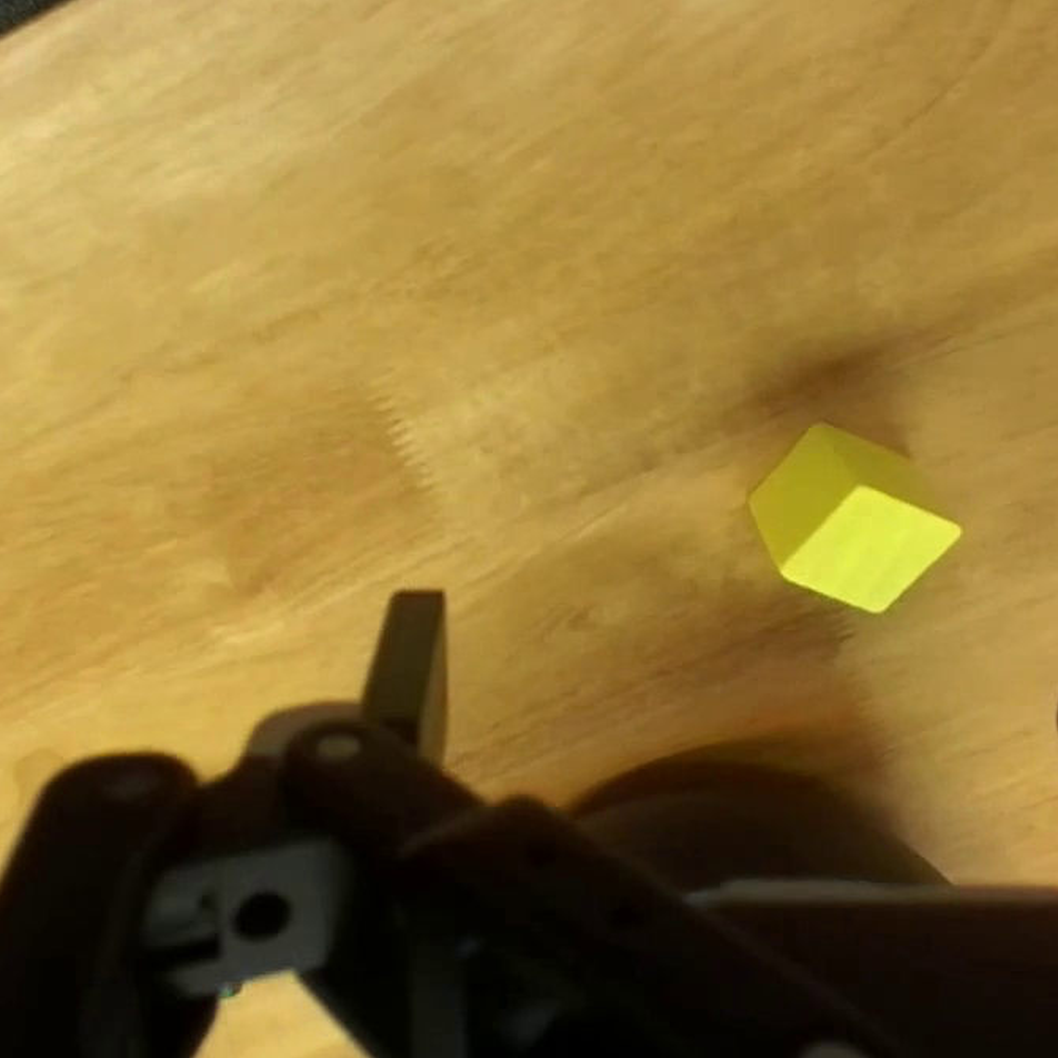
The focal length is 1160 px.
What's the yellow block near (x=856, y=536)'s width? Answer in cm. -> 4 cm
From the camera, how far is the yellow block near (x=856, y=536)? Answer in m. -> 0.27 m
